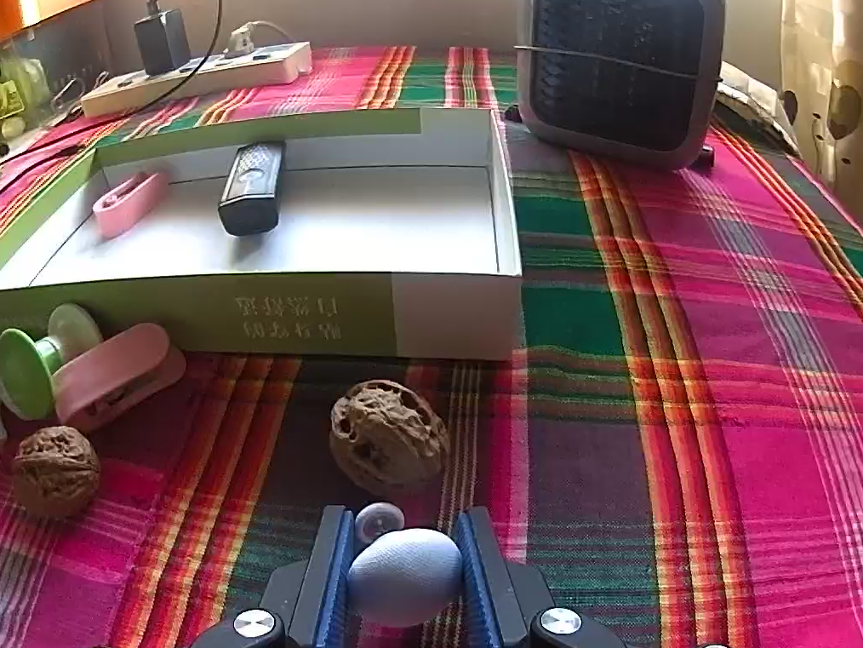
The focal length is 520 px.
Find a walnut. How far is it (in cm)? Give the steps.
Pixel: (389, 433)
Endpoints: (348, 477), (425, 400)
Span in pixels = √((425 − 348)² + (477 − 400)²) = 109 px
Real span ≈ 2.8 cm
Distance from the camera = focal length × real span ÷ span in pixels = 520 × 2.8 ÷ 109 = 13.4 cm
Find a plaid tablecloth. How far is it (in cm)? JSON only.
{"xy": [744, 459], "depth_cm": 13.9}
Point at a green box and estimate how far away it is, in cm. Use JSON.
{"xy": [232, 323], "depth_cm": 16.5}
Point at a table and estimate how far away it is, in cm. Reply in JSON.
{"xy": [744, 415], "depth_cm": 14.9}
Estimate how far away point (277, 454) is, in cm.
15.2
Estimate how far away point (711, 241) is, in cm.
21.7
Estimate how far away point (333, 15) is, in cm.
51.2
